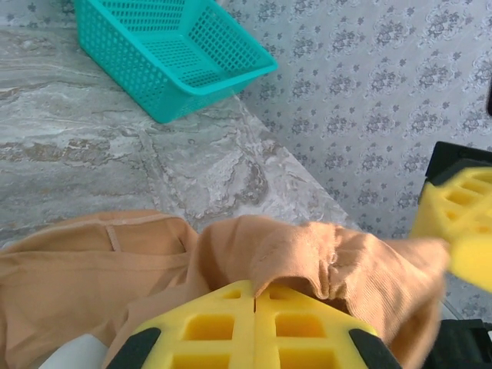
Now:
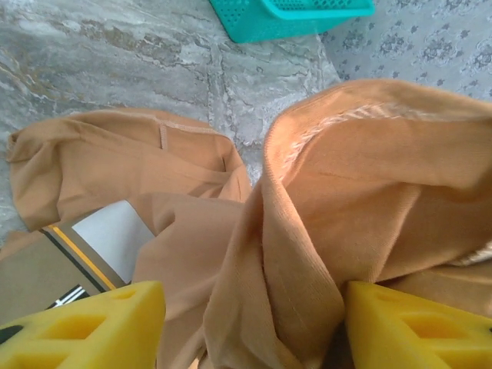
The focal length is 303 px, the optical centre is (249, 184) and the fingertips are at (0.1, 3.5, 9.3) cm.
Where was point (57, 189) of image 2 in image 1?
[2, 338]
